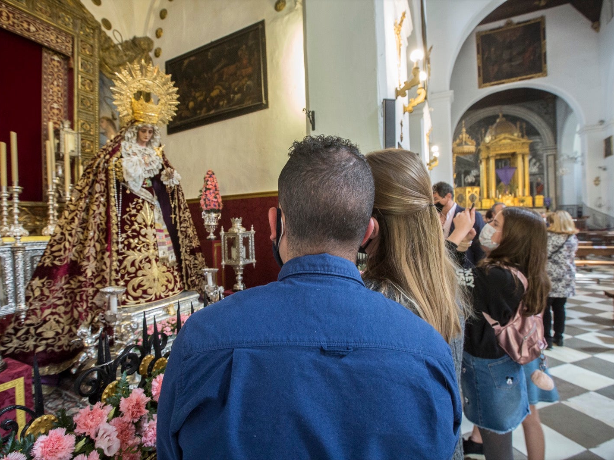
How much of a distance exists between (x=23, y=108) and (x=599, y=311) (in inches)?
366

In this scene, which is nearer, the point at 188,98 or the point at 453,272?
the point at 453,272

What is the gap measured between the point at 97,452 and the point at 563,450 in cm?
284

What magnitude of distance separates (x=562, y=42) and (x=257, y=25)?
59.0ft

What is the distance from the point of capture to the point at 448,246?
6.10ft

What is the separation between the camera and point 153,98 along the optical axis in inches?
248

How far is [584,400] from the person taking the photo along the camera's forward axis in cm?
301

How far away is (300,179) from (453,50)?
13818 mm

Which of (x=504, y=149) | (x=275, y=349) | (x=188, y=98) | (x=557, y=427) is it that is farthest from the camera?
(x=504, y=149)

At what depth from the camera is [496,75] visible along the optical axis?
1715 centimetres

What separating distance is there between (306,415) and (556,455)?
2.68 m

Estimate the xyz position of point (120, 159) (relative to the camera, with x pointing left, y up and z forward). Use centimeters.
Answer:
(183, 69, 330)

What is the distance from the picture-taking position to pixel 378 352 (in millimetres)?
622

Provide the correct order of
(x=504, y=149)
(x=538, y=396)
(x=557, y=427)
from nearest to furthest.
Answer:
(x=538, y=396) < (x=557, y=427) < (x=504, y=149)

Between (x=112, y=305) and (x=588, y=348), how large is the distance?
16.9 feet

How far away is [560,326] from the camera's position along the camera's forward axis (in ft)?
13.9

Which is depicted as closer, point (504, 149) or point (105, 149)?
point (105, 149)

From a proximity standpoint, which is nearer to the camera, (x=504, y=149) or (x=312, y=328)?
(x=312, y=328)

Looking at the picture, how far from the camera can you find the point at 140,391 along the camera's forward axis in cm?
129

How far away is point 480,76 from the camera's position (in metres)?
17.4

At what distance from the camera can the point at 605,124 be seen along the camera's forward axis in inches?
603

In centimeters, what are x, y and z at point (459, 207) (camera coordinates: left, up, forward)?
(-189, 28, 429)

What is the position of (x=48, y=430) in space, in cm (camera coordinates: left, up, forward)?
(86, -67, 111)
